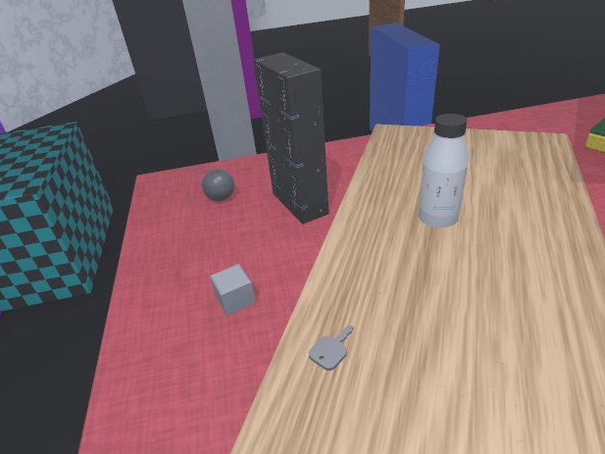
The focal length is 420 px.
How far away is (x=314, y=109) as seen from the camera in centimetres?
43.3

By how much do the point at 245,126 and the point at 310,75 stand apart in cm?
150.5

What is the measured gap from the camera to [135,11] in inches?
89.90

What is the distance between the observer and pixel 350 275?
0.43 metres

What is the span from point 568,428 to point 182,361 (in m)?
0.30

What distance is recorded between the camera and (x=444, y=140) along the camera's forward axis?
1.386 ft

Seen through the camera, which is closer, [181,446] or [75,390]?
[181,446]

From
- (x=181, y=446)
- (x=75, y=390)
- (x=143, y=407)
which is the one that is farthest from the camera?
(x=75, y=390)

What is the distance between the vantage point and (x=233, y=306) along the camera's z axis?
0.40 m

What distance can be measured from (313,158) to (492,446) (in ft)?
1.02

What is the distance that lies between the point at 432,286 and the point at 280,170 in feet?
0.72

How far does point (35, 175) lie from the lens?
1273mm

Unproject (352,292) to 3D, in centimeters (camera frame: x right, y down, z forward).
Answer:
(4.8, 6.3, 40.7)

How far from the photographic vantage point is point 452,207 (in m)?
0.46

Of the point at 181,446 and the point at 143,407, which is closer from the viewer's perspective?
the point at 181,446

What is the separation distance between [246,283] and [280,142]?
172mm

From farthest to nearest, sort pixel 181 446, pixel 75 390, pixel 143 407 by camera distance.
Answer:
pixel 75 390, pixel 143 407, pixel 181 446

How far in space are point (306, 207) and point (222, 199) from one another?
0.401ft

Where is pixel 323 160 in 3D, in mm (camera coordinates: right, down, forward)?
(23, -75, 472)

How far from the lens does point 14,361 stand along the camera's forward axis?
122.4 cm

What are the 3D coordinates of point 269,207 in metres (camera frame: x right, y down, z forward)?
(-0.043, -0.025, 0.542)

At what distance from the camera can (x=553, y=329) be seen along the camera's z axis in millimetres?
354
